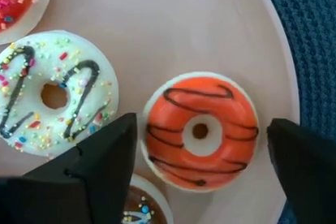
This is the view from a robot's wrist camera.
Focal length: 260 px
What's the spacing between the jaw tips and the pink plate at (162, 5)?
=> 2.2 inches
